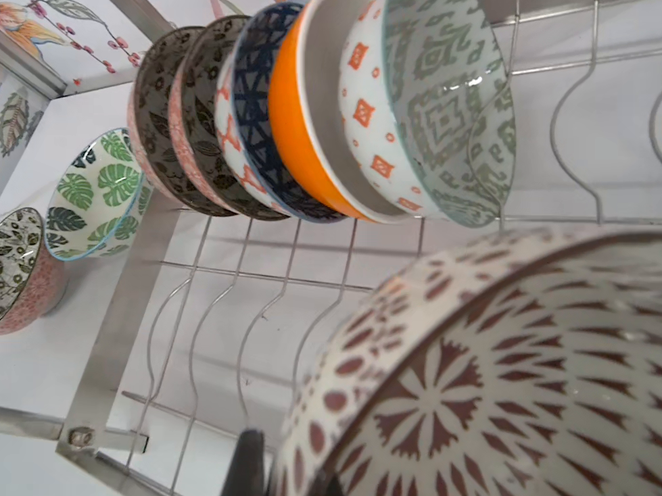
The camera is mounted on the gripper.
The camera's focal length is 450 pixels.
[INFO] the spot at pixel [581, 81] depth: 27.1 cm.
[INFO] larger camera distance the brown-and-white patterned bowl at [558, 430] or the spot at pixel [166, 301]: The spot at pixel [166, 301].
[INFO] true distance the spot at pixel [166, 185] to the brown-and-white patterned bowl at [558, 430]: 21.1 cm.
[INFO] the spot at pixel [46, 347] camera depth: 40.7 cm.
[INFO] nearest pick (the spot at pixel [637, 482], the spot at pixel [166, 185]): The spot at pixel [637, 482].
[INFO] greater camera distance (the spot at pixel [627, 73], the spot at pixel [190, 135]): The spot at pixel [627, 73].
